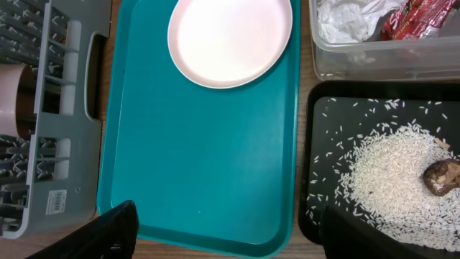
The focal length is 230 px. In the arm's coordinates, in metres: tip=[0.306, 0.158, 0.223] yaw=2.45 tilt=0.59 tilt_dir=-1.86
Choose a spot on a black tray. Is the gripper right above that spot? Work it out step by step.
Black tray: pixel (417, 93)
Spot straight below the gripper: (272, 172)
Error right in the image ~ 0.171 m
Error up in the image ~ 0.095 m
Image right, in the arm's axes = (cos(yaw), sin(yaw)) = (cos(2.45), sin(2.45)) = (-0.770, 0.638)
Image up, in the arm's axes = (-sin(yaw), cos(yaw)) = (-0.638, -0.770)
Move = error right * image right + error up * image up = 0.171 * (-0.770, 0.638) + 0.095 * (-0.638, -0.770) = (-0.192, 0.036) m
Target = tip + move = (0.306, 0.158) + (-0.192, 0.036) = (0.114, 0.194) m
Distance to move = sqrt((-0.192)**2 + 0.036**2) = 0.195 m
Lined up (within 0.02 m)? 0.195 >= 0.02, so no
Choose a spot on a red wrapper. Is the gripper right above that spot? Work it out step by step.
Red wrapper: pixel (414, 22)
Spot straight below the gripper: (272, 172)
Error right in the image ~ 0.172 m
Error up in the image ~ 0.180 m
Image right, in the arm's axes = (cos(yaw), sin(yaw)) = (cos(2.45), sin(2.45)) = (-0.770, 0.638)
Image up, in the arm's axes = (-sin(yaw), cos(yaw)) = (-0.638, -0.770)
Move = error right * image right + error up * image up = 0.172 * (-0.770, 0.638) + 0.180 * (-0.638, -0.770) = (-0.247, -0.029) m
Target = tip + move = (0.306, 0.158) + (-0.247, -0.029) = (0.059, 0.129) m
Distance to move = sqrt((-0.247)**2 + (-0.029)**2) = 0.249 m
Lined up (within 0.02 m)? 0.249 >= 0.02, so no
